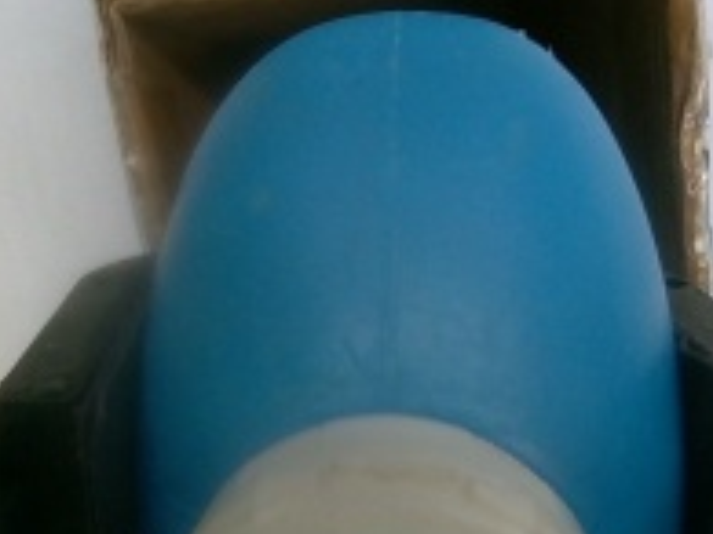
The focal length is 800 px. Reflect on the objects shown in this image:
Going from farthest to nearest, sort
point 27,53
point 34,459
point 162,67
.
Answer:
point 27,53 > point 162,67 > point 34,459

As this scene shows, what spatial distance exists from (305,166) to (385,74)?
1.4 centimetres

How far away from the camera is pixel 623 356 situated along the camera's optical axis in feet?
0.259

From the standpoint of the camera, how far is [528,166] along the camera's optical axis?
82 millimetres

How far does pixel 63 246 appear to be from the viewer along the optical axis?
12.55 inches

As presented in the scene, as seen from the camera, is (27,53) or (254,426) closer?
(254,426)

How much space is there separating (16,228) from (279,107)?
0.882ft

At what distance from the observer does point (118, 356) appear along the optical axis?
0.078 m

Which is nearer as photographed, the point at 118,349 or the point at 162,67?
the point at 118,349

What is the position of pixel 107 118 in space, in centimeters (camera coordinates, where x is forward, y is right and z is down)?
(30.9, -9.9, -5.9)

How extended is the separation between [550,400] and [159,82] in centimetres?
11.0

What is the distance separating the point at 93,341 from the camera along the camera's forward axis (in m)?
0.079

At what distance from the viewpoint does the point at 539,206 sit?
0.263 ft

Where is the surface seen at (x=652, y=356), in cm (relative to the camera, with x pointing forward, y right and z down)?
(8.2, 3.0, 0.9)

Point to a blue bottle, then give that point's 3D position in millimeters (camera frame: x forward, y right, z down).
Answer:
(404,316), at (72, 4, 4)

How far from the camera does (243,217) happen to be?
8.0cm

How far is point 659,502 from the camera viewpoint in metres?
0.079

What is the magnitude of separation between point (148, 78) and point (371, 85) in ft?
0.250
